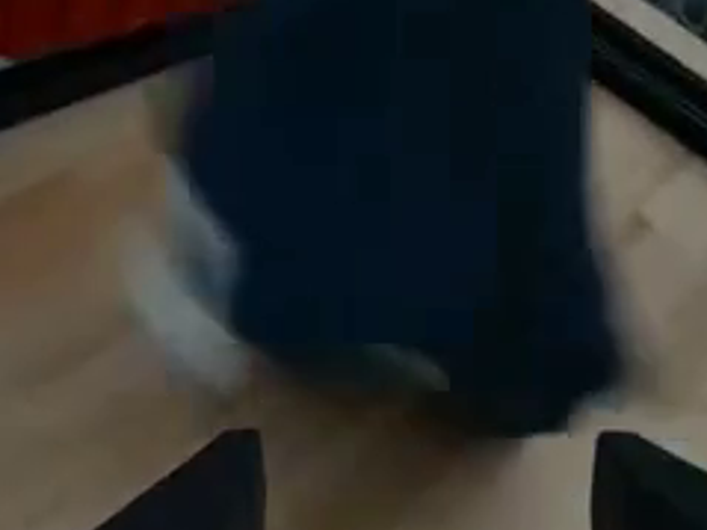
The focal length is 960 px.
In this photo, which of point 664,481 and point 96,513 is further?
point 96,513

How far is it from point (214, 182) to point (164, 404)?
13.8cm

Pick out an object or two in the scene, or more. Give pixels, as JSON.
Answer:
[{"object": "garment", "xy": [415, 102]}]

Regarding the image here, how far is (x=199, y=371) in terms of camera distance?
1.410 feet

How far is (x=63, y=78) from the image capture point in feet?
1.747

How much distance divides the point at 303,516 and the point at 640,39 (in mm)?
549

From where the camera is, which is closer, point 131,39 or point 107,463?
point 107,463

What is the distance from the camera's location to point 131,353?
424mm

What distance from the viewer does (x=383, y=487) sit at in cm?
41.8

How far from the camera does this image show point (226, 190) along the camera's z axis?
30.9 cm

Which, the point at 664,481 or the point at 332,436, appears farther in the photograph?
the point at 332,436

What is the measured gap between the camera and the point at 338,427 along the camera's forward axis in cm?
43.4

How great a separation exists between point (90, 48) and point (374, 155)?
1.042ft

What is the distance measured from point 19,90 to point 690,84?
20.38 inches

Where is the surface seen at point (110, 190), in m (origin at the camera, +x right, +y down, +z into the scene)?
(-0.123, -0.037, 0.490)

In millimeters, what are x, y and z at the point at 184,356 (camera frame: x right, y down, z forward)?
(-76, 42, 432)

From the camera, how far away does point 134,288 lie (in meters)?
0.450

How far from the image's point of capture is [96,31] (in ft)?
1.708
